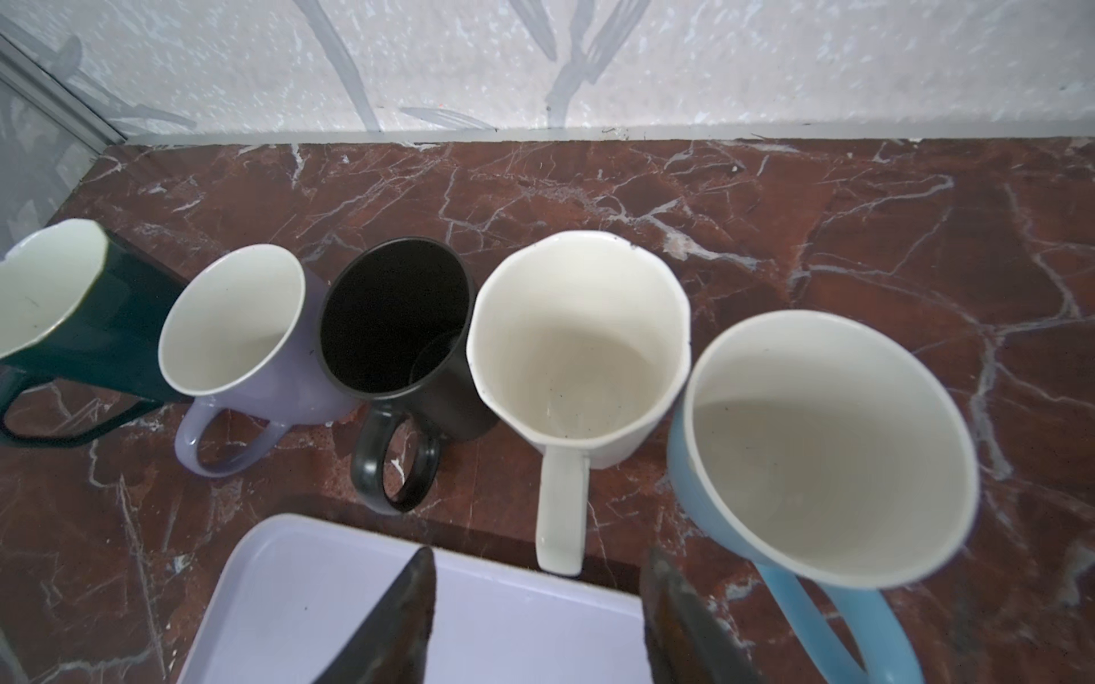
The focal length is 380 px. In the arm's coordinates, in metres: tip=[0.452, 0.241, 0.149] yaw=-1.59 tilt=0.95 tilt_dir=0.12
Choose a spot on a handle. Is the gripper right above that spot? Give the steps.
Handle: pixel (564, 468)
Going straight down, the gripper lands at: (557, 562)
Error right in the image ≈ 0.003 m
Error up in the image ≈ 0.028 m
Image right, in the arm's axes = (cos(yaw), sin(yaw)) = (cos(-1.59), sin(-1.59)) = (-0.019, -1.000)
Image up, in the arm's axes = (-sin(yaw), cos(yaw)) = (1.000, -0.019)
Move = error right · image right + error up · image up = 0.003 · (-0.019, -1.000) + 0.028 · (1.000, -0.019) = (0.028, -0.004) m
New position = tip + move = (0.452, 0.241) + (0.028, -0.004) = (0.480, 0.237) m
Distance to move = √(0.028² + (-0.004)²) = 0.028 m
Lined up (within 0.02 m)? 0.028 ≥ 0.02, so no
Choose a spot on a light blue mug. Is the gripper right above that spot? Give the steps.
Light blue mug: pixel (781, 386)
Going straight down, the gripper lands at: (557, 562)
Error right in the image ≈ 0.094 m
Error up in the image ≈ 0.064 m
Image right, in the arm's axes = (cos(yaw), sin(yaw)) = (cos(-1.59), sin(-1.59)) = (-0.019, -1.000)
Image up, in the arm's axes = (-sin(yaw), cos(yaw)) = (1.000, -0.019)
Move = error right · image right + error up · image up = 0.094 · (-0.019, -1.000) + 0.064 · (1.000, -0.019) = (0.062, -0.095) m
New position = tip + move = (0.452, 0.241) + (0.062, -0.095) = (0.514, 0.146) m
Distance to move = √(0.062² + (-0.095)²) = 0.113 m
Lined up (within 0.02 m)? 0.113 ≥ 0.02, so no
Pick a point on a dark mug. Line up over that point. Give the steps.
Dark mug: pixel (401, 297)
Going straight down, the gripper lands at: (557, 562)
Error right in the image ≈ -0.094 m
Error up in the image ≈ 0.126 m
Image right, in the arm's axes = (cos(yaw), sin(yaw)) = (cos(-1.59), sin(-1.59)) = (-0.019, -1.000)
Image up, in the arm's axes = (-sin(yaw), cos(yaw)) = (1.000, -0.019)
Move = error right · image right + error up · image up = -0.094 · (-0.019, -1.000) + 0.126 · (1.000, -0.019) = (0.128, 0.092) m
New position = tip + move = (0.452, 0.241) + (0.128, 0.092) = (0.580, 0.333) m
Distance to move = √(0.128² + 0.092²) = 0.158 m
Lined up already (within 0.02 m)? 0.158 ≥ 0.02, so no
